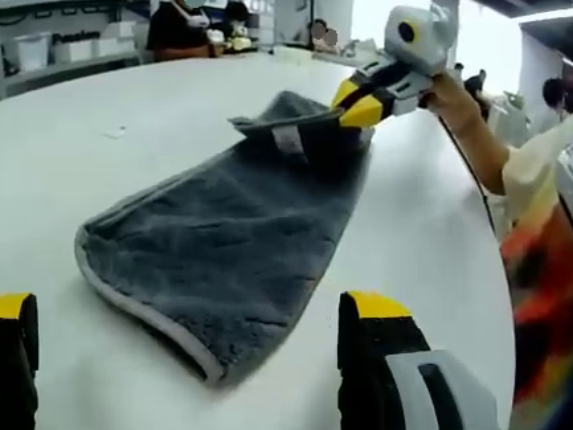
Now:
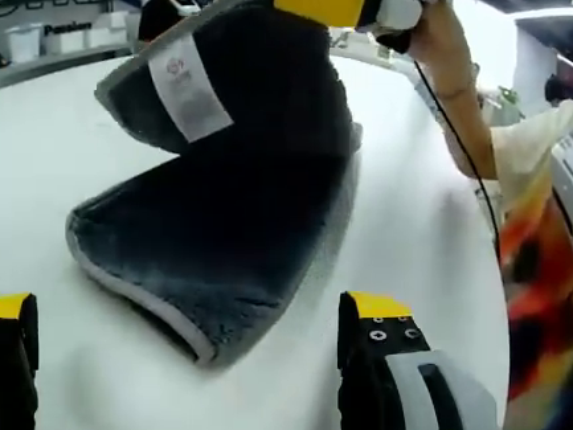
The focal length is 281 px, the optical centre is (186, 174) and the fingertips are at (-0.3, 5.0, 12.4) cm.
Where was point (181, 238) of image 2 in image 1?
[192, 257]
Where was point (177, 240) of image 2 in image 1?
[188, 258]
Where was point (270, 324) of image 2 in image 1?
[279, 343]
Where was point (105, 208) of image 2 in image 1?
[115, 224]
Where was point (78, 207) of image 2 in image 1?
[88, 222]
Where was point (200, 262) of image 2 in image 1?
[210, 282]
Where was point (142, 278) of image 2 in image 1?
[151, 297]
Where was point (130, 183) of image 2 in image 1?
[141, 200]
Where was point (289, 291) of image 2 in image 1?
[297, 309]
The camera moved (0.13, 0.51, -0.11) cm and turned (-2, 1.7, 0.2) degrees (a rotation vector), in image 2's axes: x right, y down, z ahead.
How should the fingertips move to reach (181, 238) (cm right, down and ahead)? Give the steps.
In image 1: (192, 257)
Lens distortion: small
Without the rotation = (192, 257) rotated by (2, -1.7, -0.2) degrees = (184, 246)
Parallax in y = 246 − 238 = 8 px, too small to triangulate
Depth ≈ 18.3 cm
Right of the camera = (x − centre x) × depth ÷ focal length = (181 − 186) × 18.3 ÷ 281 = -0.3 cm
Down from the camera = (y − centre y) × depth ÷ focal length = (238 − 174) × 18.3 ÷ 281 = 4.2 cm
From the fingertips = (right, down, depth) − fingertips = (-0.3, 4.2, 18.3) − (-0.3, 5.0, 12.4) = (0.0, -0.8, 5.9) cm
Would closing now pinch that exact spot? no
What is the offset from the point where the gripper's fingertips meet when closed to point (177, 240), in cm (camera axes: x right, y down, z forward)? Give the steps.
In image 1: (188, 258)
Lens distortion: small
Without the rotation = (188, 258) rotated by (2, -1.7, -0.2) degrees = (180, 247)
Parallax in y = 247 − 240 = 7 px, too small to triangulate
Depth ≈ 18.2 cm
Right of the camera = (x − centre x) × depth ÷ focal length = (177 − 186) × 18.2 ÷ 281 = -0.6 cm
Down from the camera = (y − centre y) × depth ÷ focal length = (240 − 174) × 18.2 ÷ 281 = 4.3 cm
From the fingertips = (right, down, depth) − fingertips = (-0.6, 4.3, 18.2) − (-0.3, 5.0, 12.4) = (-0.3, -0.7, 5.8) cm
Would closing now pinch that exact spot? no
